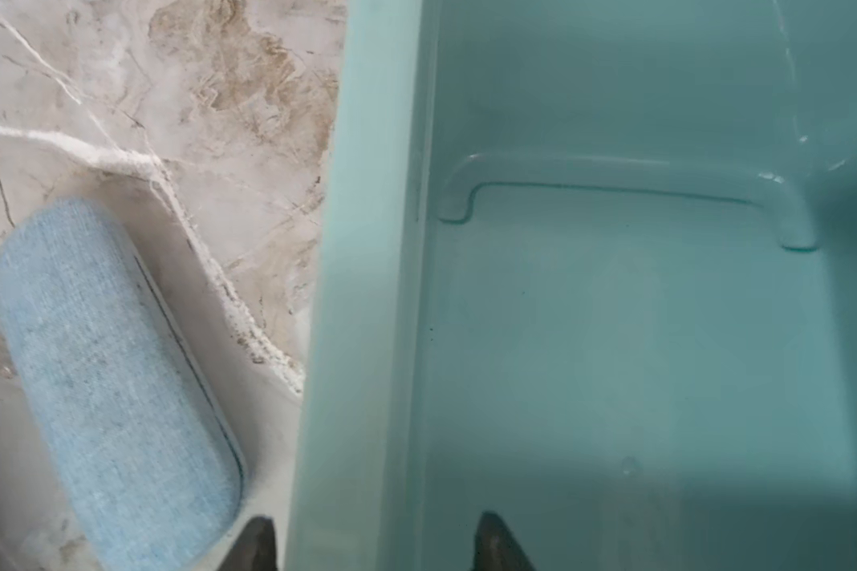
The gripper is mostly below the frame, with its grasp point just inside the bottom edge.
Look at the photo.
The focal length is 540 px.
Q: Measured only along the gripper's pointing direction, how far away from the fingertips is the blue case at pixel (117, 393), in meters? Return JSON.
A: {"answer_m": 0.102}
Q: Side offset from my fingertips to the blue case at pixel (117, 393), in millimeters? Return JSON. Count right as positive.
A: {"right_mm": -103}
